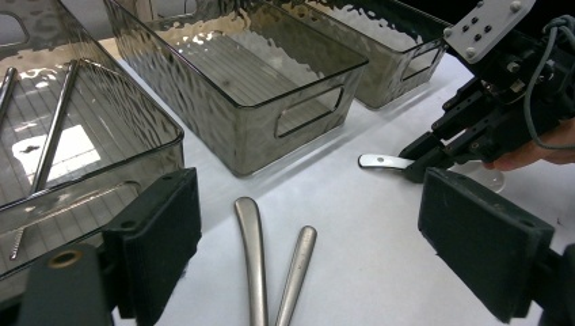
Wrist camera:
camera-to-spot at (x=430, y=88) minus camera-to-spot at (x=349, y=144)?
a) 111 millimeters
b) 54 millimeters

a

Tell me if the spot at (x=457, y=82) is farther away than the spot at (x=318, y=167).
a) Yes
b) No

a

What's the distance to the spot at (x=350, y=249) from the camera position?
a) 138 millimeters
b) 227 millimeters

b

Could you estimate how far the spot at (x=76, y=86) is from the camera?
a) 647 millimeters
b) 307 millimeters

b

